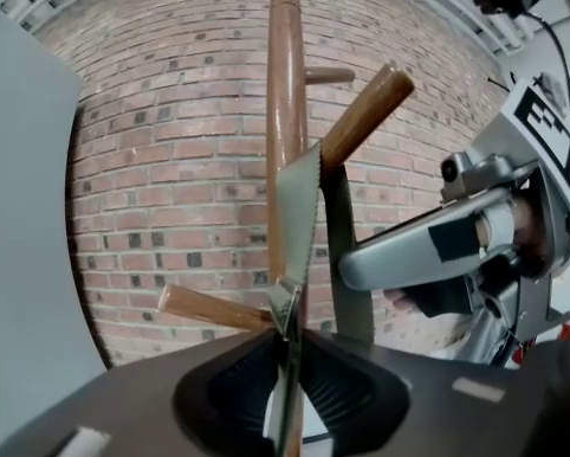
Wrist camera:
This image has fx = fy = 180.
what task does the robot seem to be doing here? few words hanging or removing a green strap on a peg
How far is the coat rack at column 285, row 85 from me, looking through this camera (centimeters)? 13.0 centimetres
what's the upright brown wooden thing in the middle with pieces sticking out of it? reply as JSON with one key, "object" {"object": "coat rack"}
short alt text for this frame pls Robot gripper at a wooden coat rack, green strap on peg
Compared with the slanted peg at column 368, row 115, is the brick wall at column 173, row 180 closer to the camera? no
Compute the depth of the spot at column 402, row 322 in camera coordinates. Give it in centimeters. 55.4 centimetres
